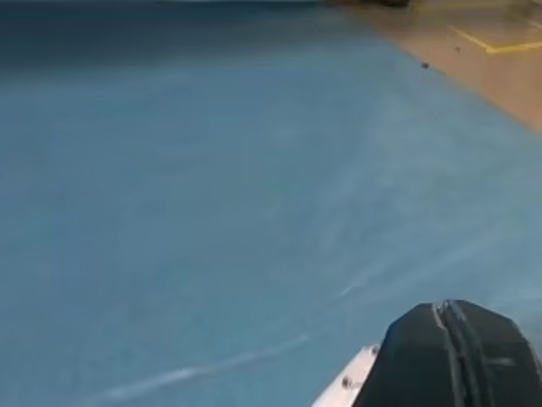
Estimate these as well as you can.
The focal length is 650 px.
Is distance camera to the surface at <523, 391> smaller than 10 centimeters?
Yes.
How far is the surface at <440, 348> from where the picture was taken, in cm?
Approx. 7.5 centimeters.
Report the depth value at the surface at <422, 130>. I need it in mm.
Approx. 464 millimeters.
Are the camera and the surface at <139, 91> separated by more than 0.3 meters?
Yes.
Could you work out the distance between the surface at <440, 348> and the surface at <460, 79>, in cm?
Approx. 52.1 centimeters.
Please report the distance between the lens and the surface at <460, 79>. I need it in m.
Approx. 0.560 meters.
